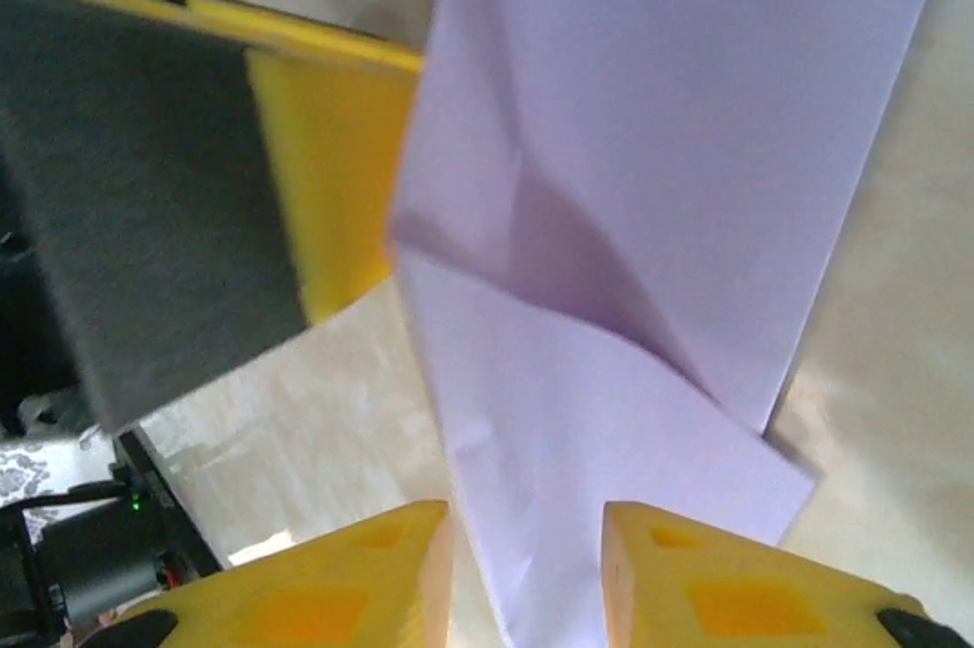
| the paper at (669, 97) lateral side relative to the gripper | right |
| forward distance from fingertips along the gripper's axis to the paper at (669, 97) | 0.041 m |
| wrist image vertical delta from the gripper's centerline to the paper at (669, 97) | 0.048 m up |
